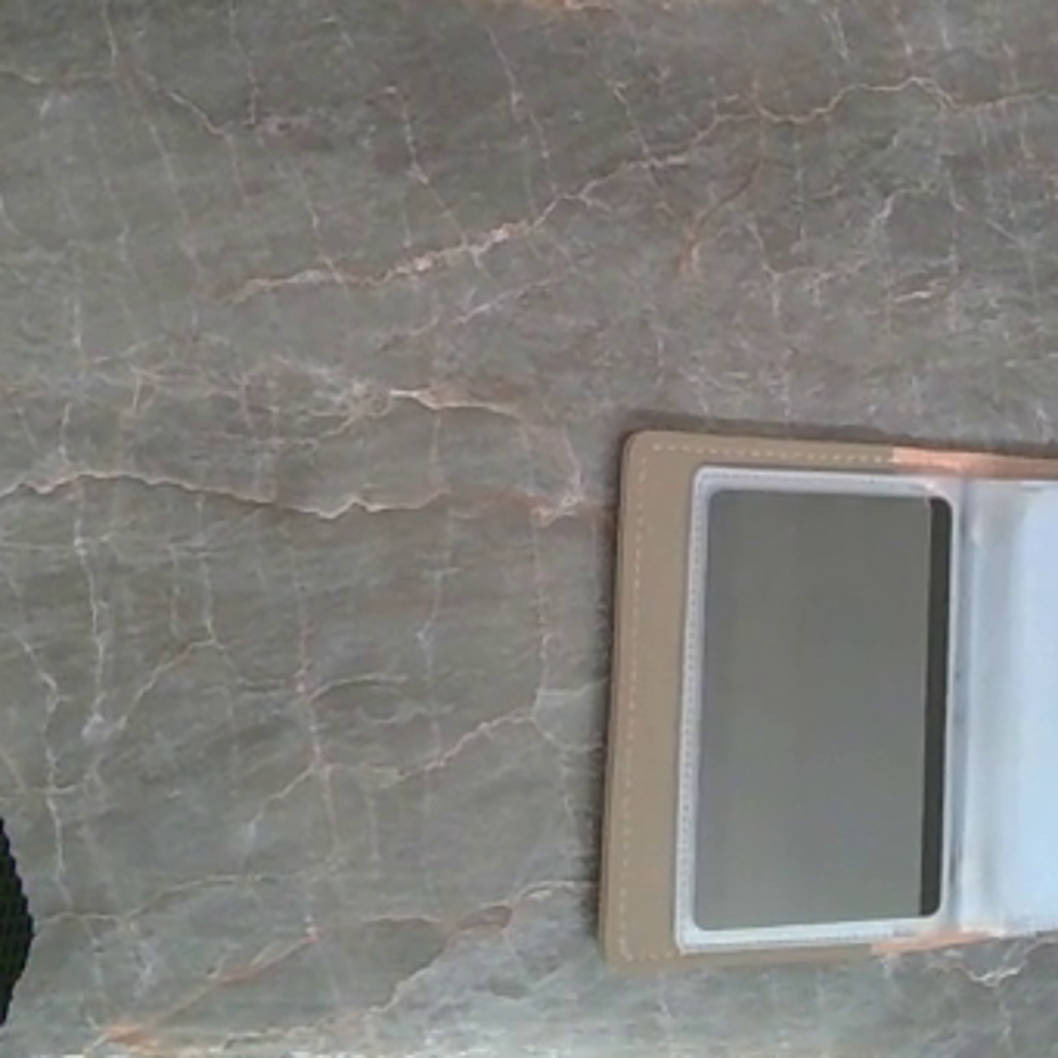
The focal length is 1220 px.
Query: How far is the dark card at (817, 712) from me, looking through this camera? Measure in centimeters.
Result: about 25.0 cm
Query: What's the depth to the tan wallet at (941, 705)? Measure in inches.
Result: about 10.0 in
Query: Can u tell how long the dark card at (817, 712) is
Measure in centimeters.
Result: about 8.8 cm
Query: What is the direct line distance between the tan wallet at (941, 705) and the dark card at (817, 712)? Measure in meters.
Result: about 0.028 m
